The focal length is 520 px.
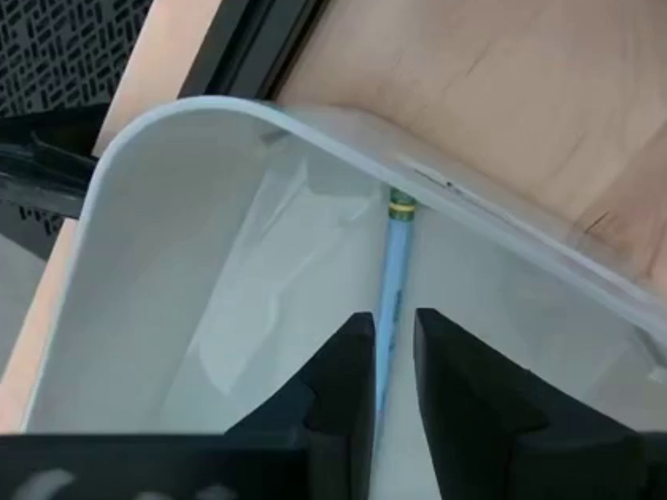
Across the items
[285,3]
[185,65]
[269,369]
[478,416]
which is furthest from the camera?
[269,369]

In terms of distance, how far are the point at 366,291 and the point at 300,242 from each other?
0.03m

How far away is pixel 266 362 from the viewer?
0.19 meters

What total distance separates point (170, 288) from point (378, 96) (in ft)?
0.27

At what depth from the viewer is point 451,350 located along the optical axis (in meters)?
0.09

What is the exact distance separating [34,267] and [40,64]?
0.95 metres

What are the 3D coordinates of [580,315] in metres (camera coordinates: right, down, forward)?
(0.075, 0.020, 0.155)

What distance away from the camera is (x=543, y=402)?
6.6cm

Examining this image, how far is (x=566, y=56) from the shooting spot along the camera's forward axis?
0.437 ft

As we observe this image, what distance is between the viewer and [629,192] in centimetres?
14.2

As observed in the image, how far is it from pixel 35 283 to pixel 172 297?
4.374 ft

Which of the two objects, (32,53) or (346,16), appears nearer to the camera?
(346,16)

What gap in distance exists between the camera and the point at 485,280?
0.16 meters

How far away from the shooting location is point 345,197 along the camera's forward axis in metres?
0.16

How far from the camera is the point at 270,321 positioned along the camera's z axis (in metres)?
0.18

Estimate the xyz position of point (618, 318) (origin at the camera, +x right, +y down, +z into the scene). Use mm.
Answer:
(86, 21, 152)

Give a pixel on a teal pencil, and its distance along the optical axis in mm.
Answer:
(394,292), 162 mm

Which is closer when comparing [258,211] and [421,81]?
[421,81]
